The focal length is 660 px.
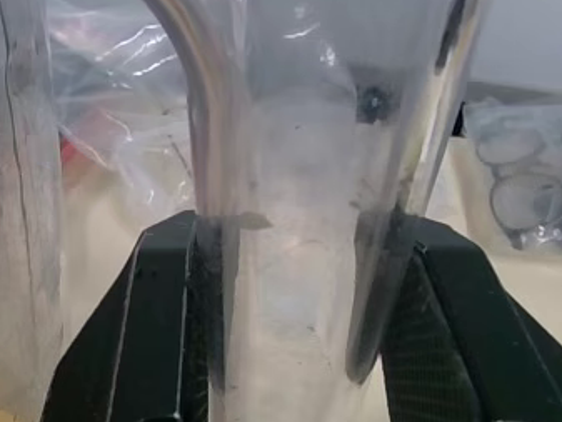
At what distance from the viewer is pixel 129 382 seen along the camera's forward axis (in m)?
0.060

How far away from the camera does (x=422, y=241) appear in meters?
0.081

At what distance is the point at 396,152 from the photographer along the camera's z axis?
2.84 inches

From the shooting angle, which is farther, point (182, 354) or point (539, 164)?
point (539, 164)

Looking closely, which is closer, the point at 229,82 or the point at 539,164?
the point at 229,82

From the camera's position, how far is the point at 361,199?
0.073m

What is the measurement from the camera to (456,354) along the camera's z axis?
0.067 m

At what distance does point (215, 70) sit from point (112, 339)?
0.030 meters

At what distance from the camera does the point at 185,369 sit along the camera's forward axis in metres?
0.063

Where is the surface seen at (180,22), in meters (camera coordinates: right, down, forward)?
(-0.010, -0.020, 0.068)

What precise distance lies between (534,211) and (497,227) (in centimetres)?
2.3

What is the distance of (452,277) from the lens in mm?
76

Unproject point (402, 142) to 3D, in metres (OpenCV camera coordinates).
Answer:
(0.013, -0.007, 0.072)

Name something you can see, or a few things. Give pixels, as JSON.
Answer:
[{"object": "clear handle", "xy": [296, 291]}]

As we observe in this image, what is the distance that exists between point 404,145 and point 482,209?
1.276 feet

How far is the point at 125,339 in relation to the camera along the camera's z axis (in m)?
0.064
